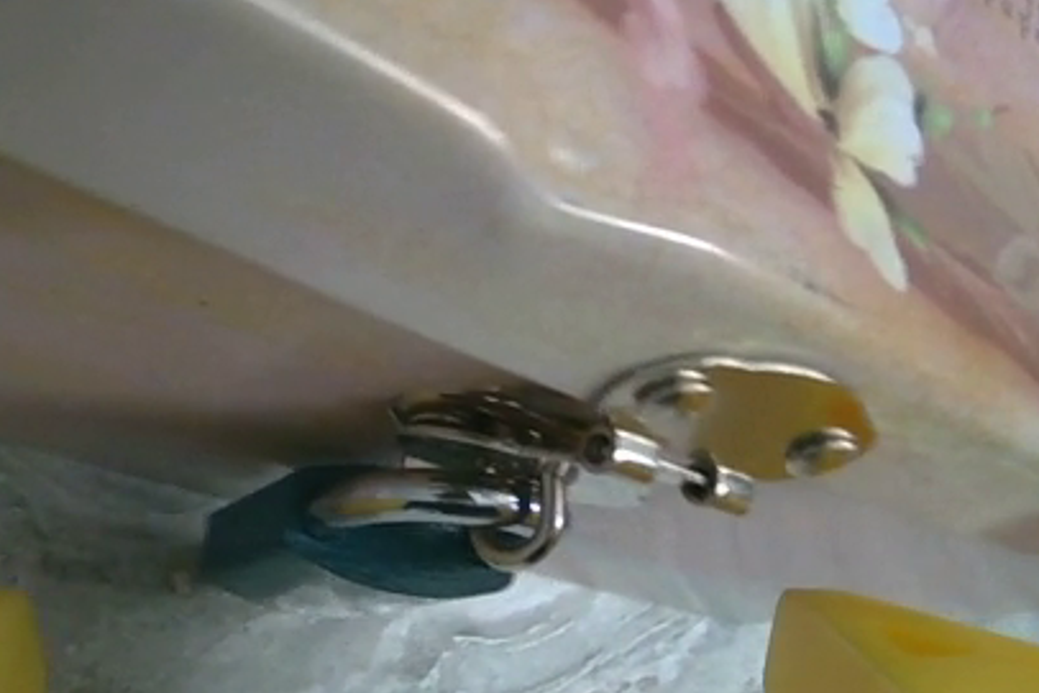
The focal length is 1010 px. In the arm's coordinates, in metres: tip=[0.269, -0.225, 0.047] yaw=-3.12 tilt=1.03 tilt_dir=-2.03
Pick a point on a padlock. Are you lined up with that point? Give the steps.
Padlock: pixel (364, 538)
Where the gripper would land, going straight down: (223, 662)
Offset right in the picture ~ -0.007 m, ignoring height (the point only appears right of the landing spot because of the viewpoint)
Offset up in the picture ~ 0.009 m
Picture right, in the arm's axes = (cos(yaw), sin(yaw)) = (cos(-3.12), sin(-3.12)) = (-1.000, -0.022)
Picture up, in the arm's axes = (-sin(yaw), cos(yaw)) = (0.022, -1.000)
Move = offset right * picture right + offset up * picture up = -0.007 * (-1.000, -0.022) + 0.009 * (0.022, -1.000) = (0.007, -0.009) m
Target = tip + move = (0.269, -0.225) + (0.007, -0.009) = (0.276, -0.234) m
Length of the move = sqrt(0.007**2 + (-0.009)**2) = 0.011 m
Lined up (within 0.02 m)? 0.011 < 0.02, so yes
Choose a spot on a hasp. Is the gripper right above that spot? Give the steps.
Hasp: pixel (743, 420)
Where the gripper would land, going straight down: (223, 662)
Offset right in the picture ~ -0.004 m
Offset up in the picture ~ 0.012 m
Picture right, in the arm's axes = (cos(yaw), sin(yaw)) = (cos(-3.12), sin(-3.12)) = (-1.000, -0.022)
Picture up, in the arm's axes = (-sin(yaw), cos(yaw)) = (0.022, -1.000)
Move = offset right * picture right + offset up * picture up = -0.004 * (-1.000, -0.022) + 0.012 * (0.022, -1.000) = (0.004, -0.012) m
Target = tip + move = (0.269, -0.225) + (0.004, -0.012) = (0.273, -0.237) m
Length of the move = sqrt(0.004**2 + (-0.012)**2) = 0.013 m
Lined up (within 0.02 m)? 0.013 < 0.02, so yes
